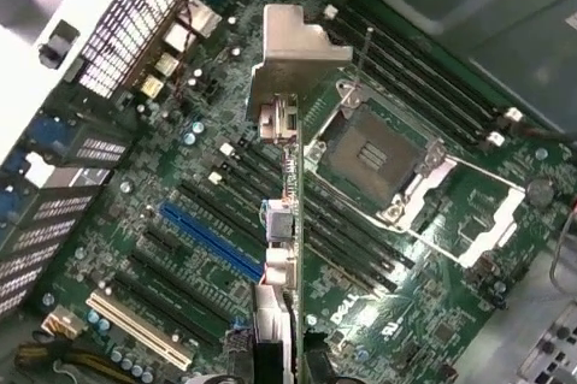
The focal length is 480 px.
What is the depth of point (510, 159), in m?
0.340
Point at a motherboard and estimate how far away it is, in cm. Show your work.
Position in the image: (431, 208)
Edges: (122, 90), (469, 342)
Apparent size = sqrt((469 - 122)**2 + (342 - 90)**2) = 429 px
True size ~ 30.5 cm
Depth = focal length * true size / apparent size = 480 * 30.5 / 429 = 34.1 cm
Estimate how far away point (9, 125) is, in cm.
18.8
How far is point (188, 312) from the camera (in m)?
0.344
